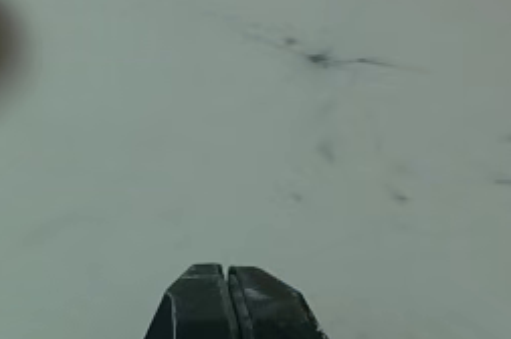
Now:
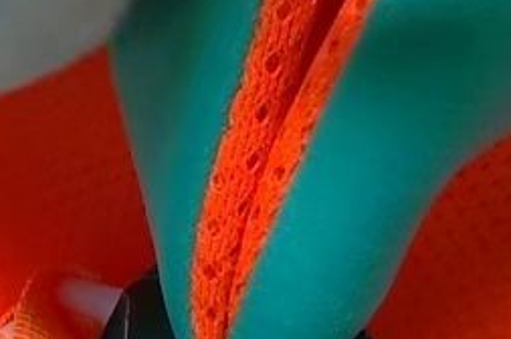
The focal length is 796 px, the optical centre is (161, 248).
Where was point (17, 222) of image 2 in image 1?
out of view
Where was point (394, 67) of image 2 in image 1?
out of view
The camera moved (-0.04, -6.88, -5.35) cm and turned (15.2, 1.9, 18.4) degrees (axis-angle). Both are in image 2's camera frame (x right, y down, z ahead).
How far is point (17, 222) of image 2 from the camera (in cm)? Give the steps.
Match in image 1: out of view, so can't triangulate
Estimated depth ≈ 14.1 cm
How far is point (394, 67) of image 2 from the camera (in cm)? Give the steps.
Match in image 1: out of view, so can't triangulate
Estimated depth ≈ 6.8 cm
